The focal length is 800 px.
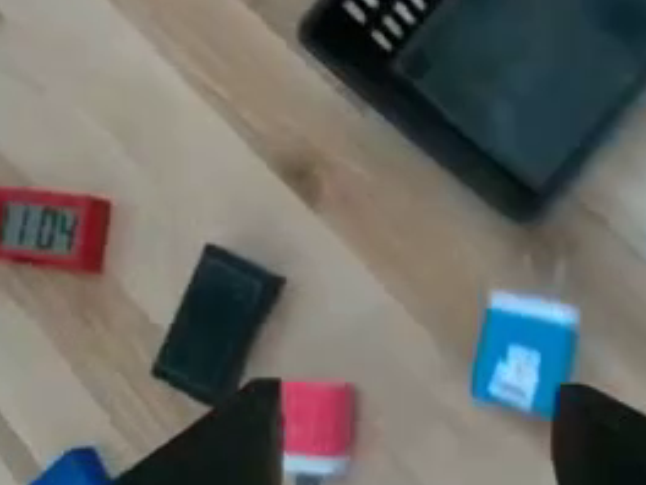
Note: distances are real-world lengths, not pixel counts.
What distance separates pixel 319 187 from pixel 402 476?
12.4 cm

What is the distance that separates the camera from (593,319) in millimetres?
293

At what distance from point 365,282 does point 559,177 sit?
9.4 centimetres

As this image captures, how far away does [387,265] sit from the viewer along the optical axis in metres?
0.325

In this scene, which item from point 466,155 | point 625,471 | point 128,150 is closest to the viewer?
point 625,471

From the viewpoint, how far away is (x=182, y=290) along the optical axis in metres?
0.358

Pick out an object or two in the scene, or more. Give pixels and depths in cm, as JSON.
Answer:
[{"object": "black rectangle", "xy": [216, 319], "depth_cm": 33.2}, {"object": "red rectangle", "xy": [42, 229], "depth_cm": 37.4}]

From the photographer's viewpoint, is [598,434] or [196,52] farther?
[196,52]

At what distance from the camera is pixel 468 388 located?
306 mm

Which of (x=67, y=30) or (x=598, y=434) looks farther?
(x=67, y=30)

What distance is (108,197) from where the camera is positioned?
0.379 meters

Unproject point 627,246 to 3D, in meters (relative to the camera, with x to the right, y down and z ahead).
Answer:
(0.113, 0.001, 0.292)

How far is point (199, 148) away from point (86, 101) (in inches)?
2.70

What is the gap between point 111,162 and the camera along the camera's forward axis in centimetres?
38.0

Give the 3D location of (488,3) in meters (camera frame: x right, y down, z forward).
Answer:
(0.066, -0.095, 0.322)

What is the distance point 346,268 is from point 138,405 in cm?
11.5

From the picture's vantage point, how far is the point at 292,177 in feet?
1.133

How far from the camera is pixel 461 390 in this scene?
0.307m
